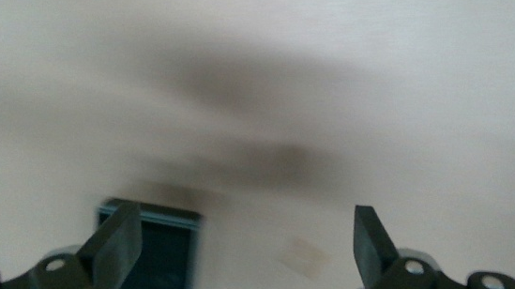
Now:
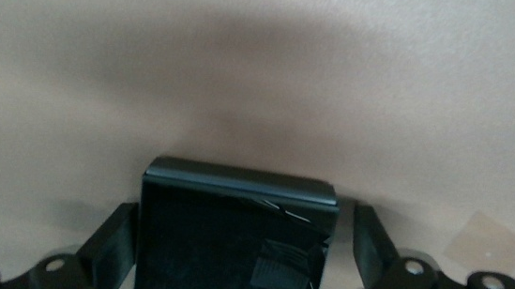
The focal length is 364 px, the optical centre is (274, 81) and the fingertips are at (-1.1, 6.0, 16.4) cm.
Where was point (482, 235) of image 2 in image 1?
[297, 249]
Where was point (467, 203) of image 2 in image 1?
[287, 230]
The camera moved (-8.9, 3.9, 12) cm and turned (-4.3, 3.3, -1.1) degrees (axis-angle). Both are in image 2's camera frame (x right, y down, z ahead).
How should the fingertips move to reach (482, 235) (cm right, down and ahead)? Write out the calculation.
In image 1: (297, 249)
Lens distortion: small
With the camera's turn undone = (297, 249) rotated by (4.3, -3.3, 1.1) degrees = (273, 217)
Disparity in x = 273 - 482 = -209 px
Pixels from centre = 273 - 274 = -1 px
Depth = (focal length × move right - pixels from centre × move ahead) / disparity = (364 × (-8.9) - (-1) × 12) / (-209) = (-3239.6 - (-12)) / (-209) = -3227.6 / (-209) = 15.4 cm
Right of the camera ≈ 8.9 cm
Down from the camera ≈ 6.7 cm
Offset = (right, down, depth) - fingertips = (8.9, 6.7, 15.4) - (-1.1, 6.0, 16.4) = (10.0, 0.7, -1.0) cm
Between the fingers? no
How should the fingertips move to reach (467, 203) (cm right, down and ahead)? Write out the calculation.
In image 1: (287, 230)
Lens distortion: small
With the camera's turn undone = (287, 230) rotated by (4.3, -3.3, 1.1) degrees = (263, 199)
Disparity in x = 263 - 467 = -204 px
Pixels from centre = 263 - 274 = -11 px
Depth = (focal length × move right - pixels from centre × move ahead) / disparity = (364 × (-8.9) - (-11) × 12) / (-204) = (-3239.6 - (-132)) / (-204) = -3107.6 / (-204) = 15.2 cm
Right of the camera = (x - centre x) × depth / focal length = (467 - 274) × 15.2 / 364 = 8.1 cm
Down from the camera = (y - centre y) × depth / focal length = (203 - 81) × 15.2 / 364 = 5.1 cm
Offset = (right, down, depth) - fingertips = (8.1, 5.1, 15.2) - (-1.1, 6.0, 16.4) = (9.2, -0.9, -1.2) cm
Between the fingers? no
